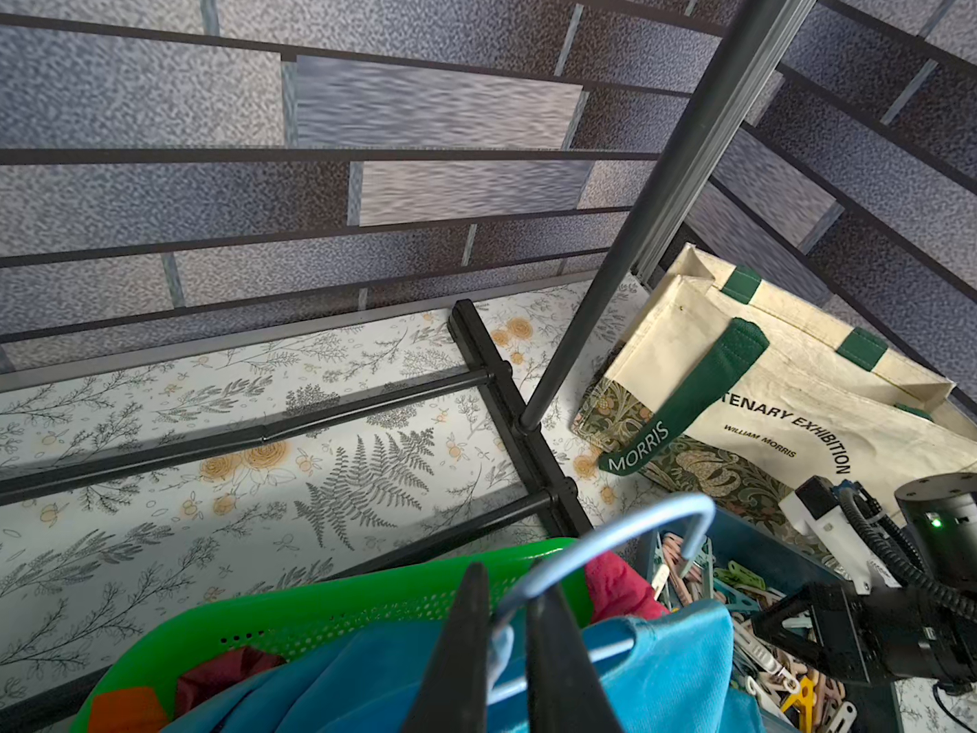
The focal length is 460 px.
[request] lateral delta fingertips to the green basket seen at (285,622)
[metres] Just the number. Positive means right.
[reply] -0.144
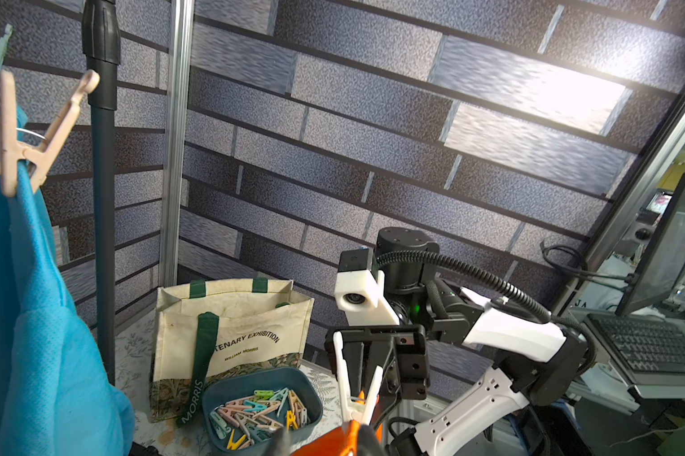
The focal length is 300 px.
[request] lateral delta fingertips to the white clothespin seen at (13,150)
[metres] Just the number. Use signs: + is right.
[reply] -0.159
